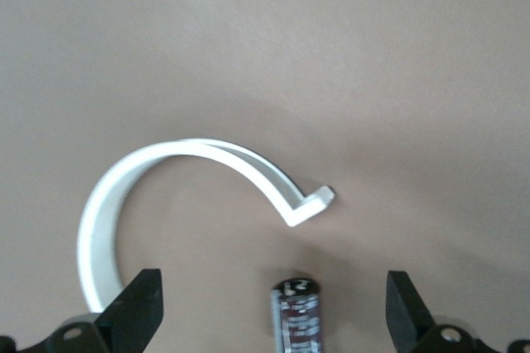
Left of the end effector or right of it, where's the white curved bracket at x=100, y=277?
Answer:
left
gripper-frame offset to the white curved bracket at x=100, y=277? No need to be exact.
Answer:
0.13 meters left; 0.04 meters down; 0.09 meters forward
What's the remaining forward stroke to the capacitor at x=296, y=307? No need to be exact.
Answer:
0.05 meters
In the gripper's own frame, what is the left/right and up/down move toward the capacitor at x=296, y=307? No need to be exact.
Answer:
0.01 meters right; 0.04 meters down
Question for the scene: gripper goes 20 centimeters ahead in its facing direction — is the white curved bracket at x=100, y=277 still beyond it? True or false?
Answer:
false
